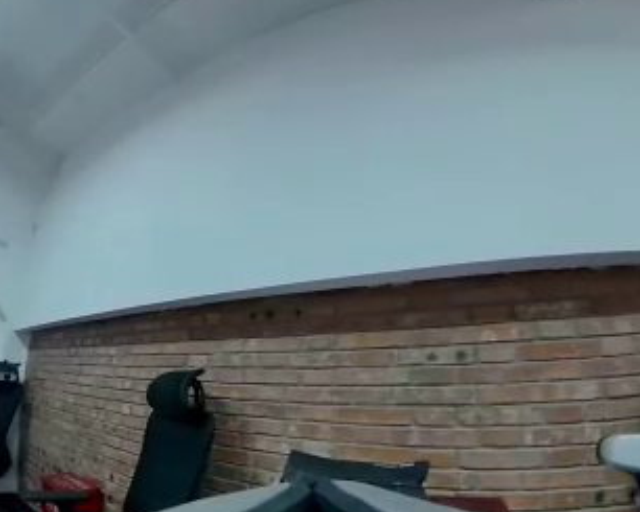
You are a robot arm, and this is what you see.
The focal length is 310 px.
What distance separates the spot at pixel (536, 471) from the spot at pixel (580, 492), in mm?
142 millimeters
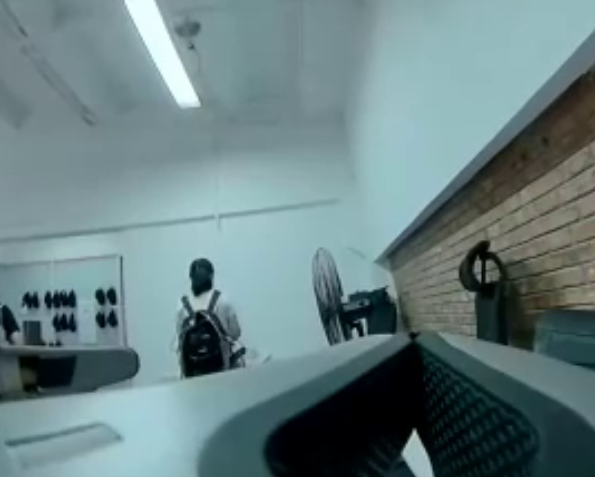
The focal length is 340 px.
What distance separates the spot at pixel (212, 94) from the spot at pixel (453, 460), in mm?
3455 millimeters
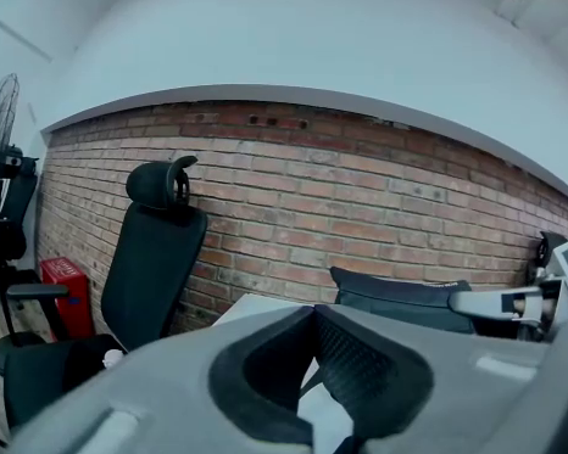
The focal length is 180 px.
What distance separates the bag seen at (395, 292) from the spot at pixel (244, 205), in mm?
528 millimeters
